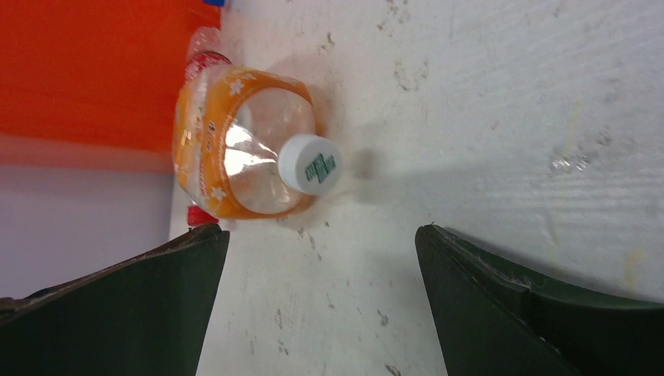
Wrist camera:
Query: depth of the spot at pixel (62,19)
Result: Looks like 36.9 centimetres.
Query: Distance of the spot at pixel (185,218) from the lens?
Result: Roughly 55.2 centimetres.
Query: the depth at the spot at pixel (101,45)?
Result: About 38.8 centimetres from the camera.
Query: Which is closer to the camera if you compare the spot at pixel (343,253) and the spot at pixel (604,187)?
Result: The spot at pixel (604,187), by the look of it.
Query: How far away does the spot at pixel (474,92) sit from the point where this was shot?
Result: 14.1 centimetres.
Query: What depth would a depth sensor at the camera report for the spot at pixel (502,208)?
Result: Depth: 12.7 centimetres.
